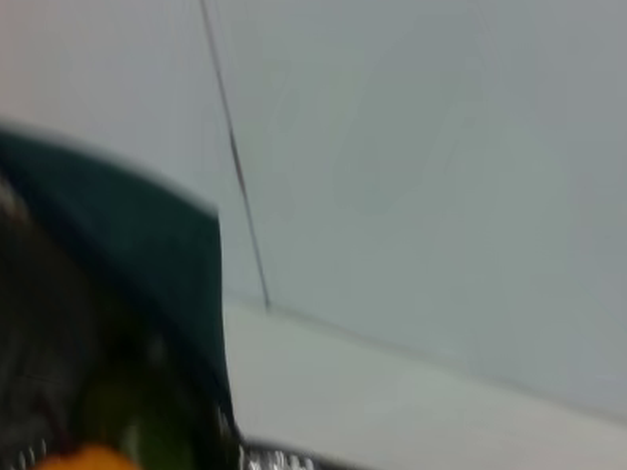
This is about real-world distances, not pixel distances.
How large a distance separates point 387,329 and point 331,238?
3.04 inches

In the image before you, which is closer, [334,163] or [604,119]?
[604,119]

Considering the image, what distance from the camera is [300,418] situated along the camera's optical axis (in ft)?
2.014

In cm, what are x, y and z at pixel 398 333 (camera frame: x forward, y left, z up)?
(66.4, -5.9, -6.9)

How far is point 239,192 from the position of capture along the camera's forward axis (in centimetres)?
76.4

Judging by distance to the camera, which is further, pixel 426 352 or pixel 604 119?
pixel 426 352

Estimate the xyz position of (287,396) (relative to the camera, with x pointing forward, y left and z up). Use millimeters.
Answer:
(645, 18, -109)

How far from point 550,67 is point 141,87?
43.4 centimetres

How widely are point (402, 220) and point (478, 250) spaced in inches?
2.51

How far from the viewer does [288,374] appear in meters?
0.676

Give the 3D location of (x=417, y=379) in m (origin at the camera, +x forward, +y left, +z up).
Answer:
(0.642, -0.070, -0.098)

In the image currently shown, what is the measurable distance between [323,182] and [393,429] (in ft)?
0.606

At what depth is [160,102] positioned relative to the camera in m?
0.806

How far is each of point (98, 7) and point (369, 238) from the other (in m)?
0.342

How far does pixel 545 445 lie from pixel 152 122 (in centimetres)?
44.8

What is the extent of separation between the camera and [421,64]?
55.6cm

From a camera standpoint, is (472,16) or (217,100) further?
(217,100)

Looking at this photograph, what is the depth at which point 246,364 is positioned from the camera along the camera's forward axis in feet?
2.308

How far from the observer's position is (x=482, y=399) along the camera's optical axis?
60.3 cm

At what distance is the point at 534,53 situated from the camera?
1.592 feet

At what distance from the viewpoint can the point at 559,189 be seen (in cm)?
50.3
